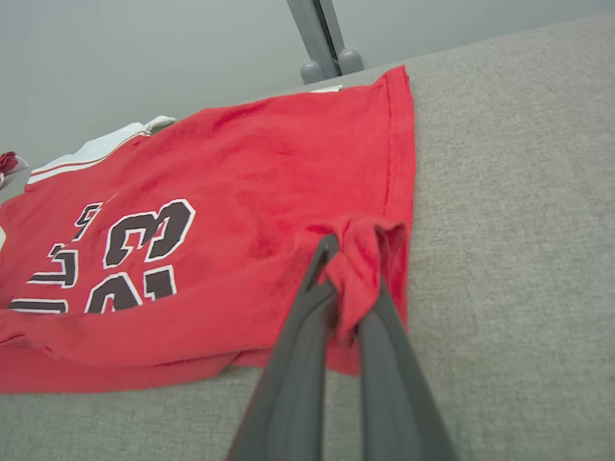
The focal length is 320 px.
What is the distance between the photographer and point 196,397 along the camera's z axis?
15.5 cm

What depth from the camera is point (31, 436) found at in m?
0.183

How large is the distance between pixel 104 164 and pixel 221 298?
24.9cm

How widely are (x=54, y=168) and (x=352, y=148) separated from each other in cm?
34.2

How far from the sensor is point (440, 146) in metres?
0.183

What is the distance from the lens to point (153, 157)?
284mm

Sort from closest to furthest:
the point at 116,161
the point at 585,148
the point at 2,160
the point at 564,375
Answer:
the point at 564,375 < the point at 585,148 < the point at 116,161 < the point at 2,160

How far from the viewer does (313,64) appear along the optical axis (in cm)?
55.2

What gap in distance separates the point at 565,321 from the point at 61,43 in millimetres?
807

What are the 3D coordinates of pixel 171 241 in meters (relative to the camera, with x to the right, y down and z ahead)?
(-0.082, 0.006, 0.200)

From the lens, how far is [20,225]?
1.040 feet

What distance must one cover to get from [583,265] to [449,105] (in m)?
0.134

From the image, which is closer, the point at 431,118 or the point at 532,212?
the point at 532,212

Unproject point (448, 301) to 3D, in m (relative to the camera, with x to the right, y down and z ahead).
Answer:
(0.062, 0.031, 0.132)

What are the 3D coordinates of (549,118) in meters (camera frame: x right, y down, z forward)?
(0.142, -0.066, 0.165)

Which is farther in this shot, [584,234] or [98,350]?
[98,350]

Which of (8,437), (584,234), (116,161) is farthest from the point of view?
(116,161)

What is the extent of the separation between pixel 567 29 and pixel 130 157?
1.257ft

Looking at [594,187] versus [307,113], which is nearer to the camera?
[594,187]

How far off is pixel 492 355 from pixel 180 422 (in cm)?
14.2

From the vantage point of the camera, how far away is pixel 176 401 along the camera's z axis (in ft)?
0.518

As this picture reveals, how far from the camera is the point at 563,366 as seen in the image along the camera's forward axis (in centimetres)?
10.4

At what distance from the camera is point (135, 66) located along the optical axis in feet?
1.986
